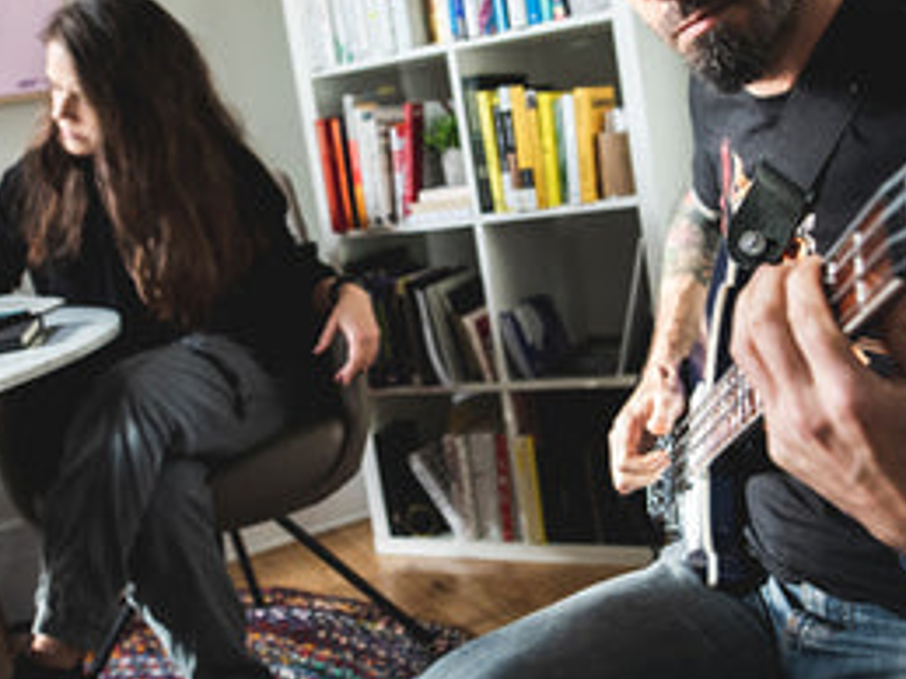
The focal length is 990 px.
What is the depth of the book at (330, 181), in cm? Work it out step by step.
Opposite edges: (326, 116), (341, 233)
Physical size ≈ 29.0 cm
Size in pixels = √((341 - 326)² + (233 - 116)²) = 118 px
Distance = focal length × physical size / size in pixels = 990 × 29.0 / 118 = 243.3 cm
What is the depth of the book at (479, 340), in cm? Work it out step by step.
Opposite edges: (474, 309), (489, 382)
Physical size ≈ 17.8 cm
Size in pixels = √((489 - 474)² + (382 - 309)²) = 75 px
Distance = focal length × physical size / size in pixels = 990 × 17.8 / 75 = 235.0 cm
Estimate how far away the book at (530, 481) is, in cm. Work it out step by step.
Opposite edges: (519, 431), (534, 546)
Physical size ≈ 26.9 cm
Size in pixels = √((534 - 519)² + (546 - 431)²) = 116 px
Distance = focal length × physical size / size in pixels = 990 × 26.9 / 116 = 229.6 cm
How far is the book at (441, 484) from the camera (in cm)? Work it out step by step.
Opposite edges: (441, 439), (465, 541)
Physical size ≈ 25.7 cm
Size in pixels = √((465 - 441)² + (541 - 439)²) = 105 px
Distance = focal length × physical size / size in pixels = 990 × 25.7 / 105 = 242.3 cm
